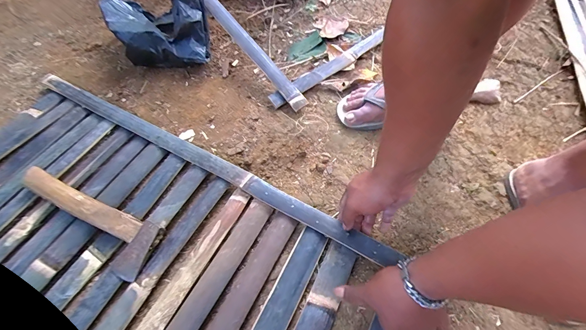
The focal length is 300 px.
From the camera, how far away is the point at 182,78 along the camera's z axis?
2.226 ft

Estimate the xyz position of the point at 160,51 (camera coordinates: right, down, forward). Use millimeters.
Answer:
(-285, -245, 645)

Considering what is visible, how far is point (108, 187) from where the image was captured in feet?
1.727

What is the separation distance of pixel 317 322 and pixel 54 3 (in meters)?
1.059

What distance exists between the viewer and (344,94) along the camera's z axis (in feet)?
2.202

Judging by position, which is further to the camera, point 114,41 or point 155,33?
point 114,41

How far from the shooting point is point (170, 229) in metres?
0.501

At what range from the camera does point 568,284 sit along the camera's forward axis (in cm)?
19.0

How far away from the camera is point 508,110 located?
682 millimetres

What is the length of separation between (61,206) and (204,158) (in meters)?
0.243

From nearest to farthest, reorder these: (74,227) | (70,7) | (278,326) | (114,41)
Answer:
(278,326), (74,227), (114,41), (70,7)

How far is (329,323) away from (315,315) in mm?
23

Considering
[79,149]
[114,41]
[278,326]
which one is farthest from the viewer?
[114,41]

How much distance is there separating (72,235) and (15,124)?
302mm

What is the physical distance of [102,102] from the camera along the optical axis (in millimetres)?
626

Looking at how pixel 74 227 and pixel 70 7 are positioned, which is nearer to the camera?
pixel 74 227

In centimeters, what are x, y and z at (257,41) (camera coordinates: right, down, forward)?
(-9.1, -31.9, 77.2)

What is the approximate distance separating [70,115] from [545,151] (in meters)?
1.001

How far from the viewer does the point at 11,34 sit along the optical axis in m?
0.777

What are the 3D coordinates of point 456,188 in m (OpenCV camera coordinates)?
(0.312, 0.045, 0.570)

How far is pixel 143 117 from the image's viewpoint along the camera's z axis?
0.627m

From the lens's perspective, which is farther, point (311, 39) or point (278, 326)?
point (311, 39)

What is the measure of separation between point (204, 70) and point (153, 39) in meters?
0.119
